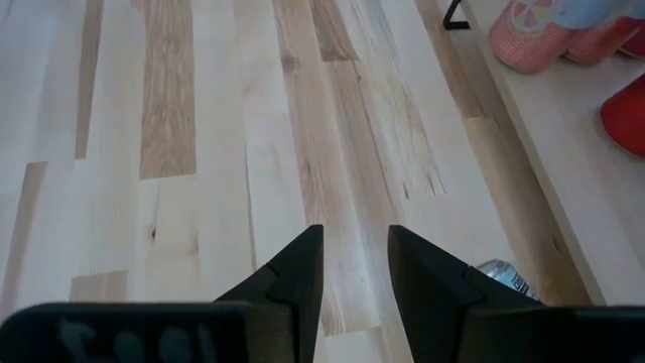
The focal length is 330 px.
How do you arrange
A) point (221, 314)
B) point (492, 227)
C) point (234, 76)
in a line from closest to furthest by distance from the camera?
point (221, 314)
point (492, 227)
point (234, 76)

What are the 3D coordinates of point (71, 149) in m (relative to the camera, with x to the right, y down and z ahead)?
(-0.222, -0.029, 0.282)

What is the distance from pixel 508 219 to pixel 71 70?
1.442ft

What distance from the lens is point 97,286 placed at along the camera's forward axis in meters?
0.241

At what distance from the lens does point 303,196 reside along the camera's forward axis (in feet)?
0.942

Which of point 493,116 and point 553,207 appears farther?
point 493,116

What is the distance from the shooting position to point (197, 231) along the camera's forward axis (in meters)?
0.265

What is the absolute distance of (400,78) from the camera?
1.155 feet

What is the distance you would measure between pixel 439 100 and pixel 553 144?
11.4cm

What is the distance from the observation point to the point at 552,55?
0.286 metres

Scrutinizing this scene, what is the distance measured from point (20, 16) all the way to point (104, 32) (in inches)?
3.31

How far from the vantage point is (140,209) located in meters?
0.267

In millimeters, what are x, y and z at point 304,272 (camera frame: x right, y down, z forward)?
(-5, 20, 74)

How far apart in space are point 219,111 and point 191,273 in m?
0.151

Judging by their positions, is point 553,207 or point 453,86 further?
point 453,86

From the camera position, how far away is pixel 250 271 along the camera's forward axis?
0.257m

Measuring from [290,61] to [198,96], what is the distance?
0.102 metres

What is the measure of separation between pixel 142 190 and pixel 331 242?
16.5 cm

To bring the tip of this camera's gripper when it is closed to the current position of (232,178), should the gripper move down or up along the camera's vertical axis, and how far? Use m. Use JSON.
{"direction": "up", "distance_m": 0.022}

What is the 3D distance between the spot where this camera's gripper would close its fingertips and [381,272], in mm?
171

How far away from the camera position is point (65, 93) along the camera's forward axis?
0.996ft

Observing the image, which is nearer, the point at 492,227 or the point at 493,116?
the point at 492,227

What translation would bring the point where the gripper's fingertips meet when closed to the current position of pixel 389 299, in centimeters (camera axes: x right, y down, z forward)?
(4.0, 7.4, 15.1)

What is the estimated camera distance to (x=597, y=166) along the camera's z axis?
0.276m

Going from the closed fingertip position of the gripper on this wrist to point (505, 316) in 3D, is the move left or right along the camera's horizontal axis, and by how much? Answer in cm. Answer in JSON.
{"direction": "right", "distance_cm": 1.8}

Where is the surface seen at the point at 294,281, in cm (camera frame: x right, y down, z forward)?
(-0.6, 2.0, 6.8)

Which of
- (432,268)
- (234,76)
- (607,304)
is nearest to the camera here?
(432,268)
